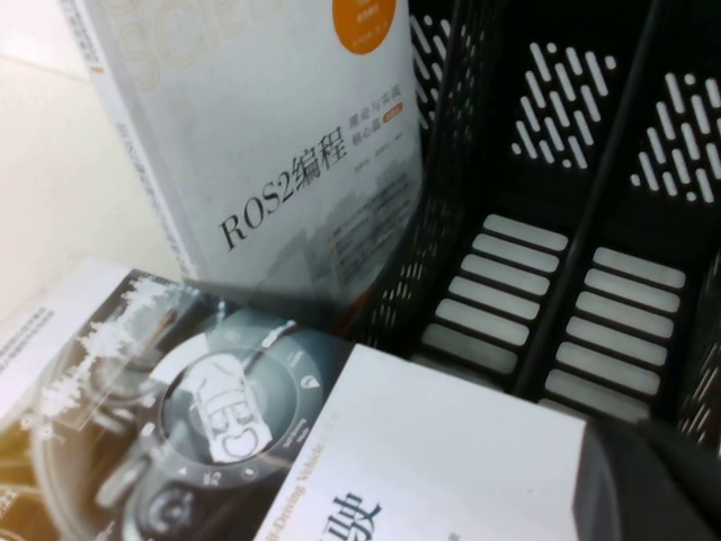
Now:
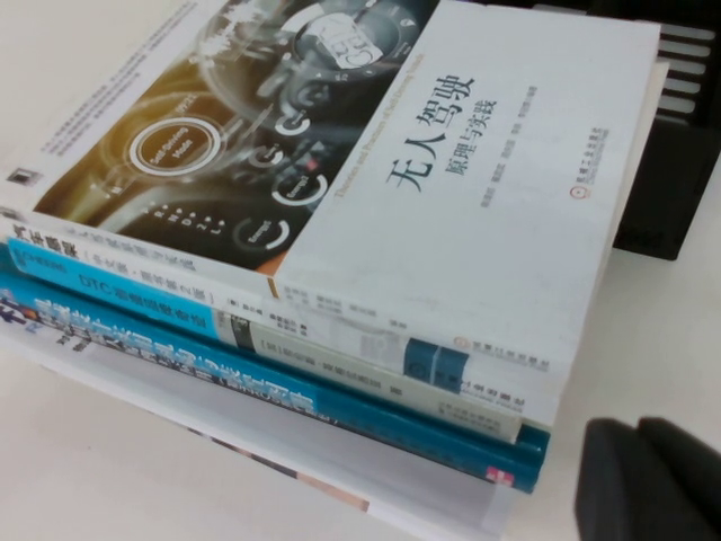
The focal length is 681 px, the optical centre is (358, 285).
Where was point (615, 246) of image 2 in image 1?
out of view
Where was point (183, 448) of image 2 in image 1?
out of view
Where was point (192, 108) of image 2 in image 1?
[6, 518]
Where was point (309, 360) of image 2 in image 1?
out of view
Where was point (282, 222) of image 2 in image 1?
out of view
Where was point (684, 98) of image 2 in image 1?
[646, 369]
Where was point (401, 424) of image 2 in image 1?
out of view
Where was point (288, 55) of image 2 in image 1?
[151, 428]
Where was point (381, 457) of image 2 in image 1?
out of view
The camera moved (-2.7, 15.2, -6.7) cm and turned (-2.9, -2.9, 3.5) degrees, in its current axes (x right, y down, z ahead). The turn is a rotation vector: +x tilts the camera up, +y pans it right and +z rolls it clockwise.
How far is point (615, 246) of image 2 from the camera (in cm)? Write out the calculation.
In image 1: out of view, so can't triangulate
Estimated depth ≈ 40.4 cm
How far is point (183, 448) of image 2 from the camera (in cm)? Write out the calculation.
In image 1: out of view, so can't triangulate
Estimated depth ≈ 34.9 cm
